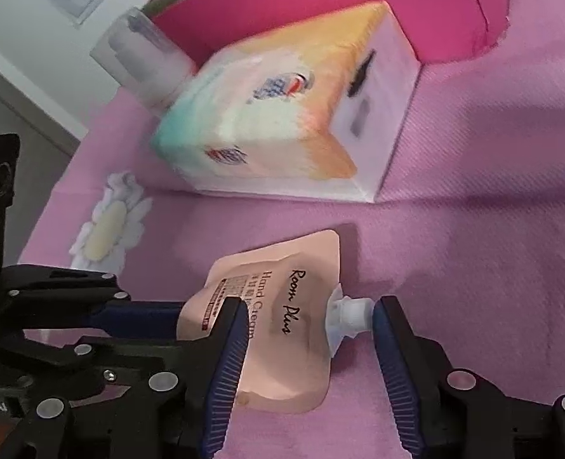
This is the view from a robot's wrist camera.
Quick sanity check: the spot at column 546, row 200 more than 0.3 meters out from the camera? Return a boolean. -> false
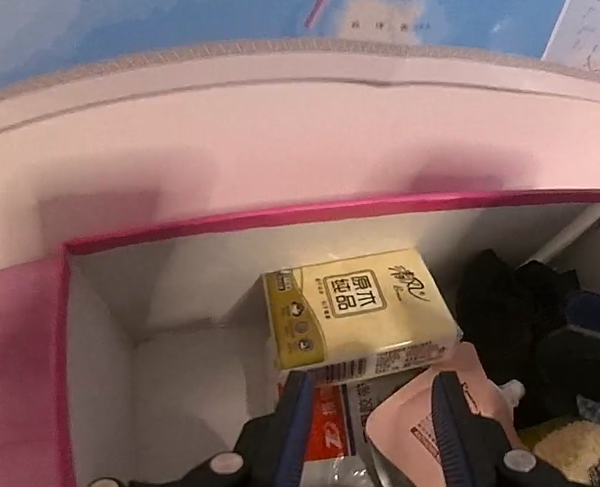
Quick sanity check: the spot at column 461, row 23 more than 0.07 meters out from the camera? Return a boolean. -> true
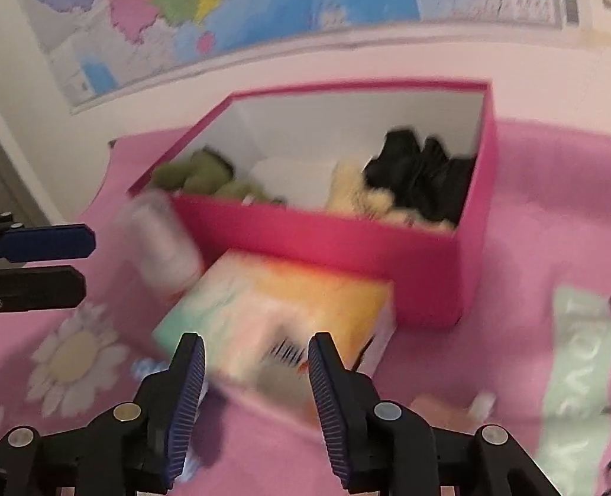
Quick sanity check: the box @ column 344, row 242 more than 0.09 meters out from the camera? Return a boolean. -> true
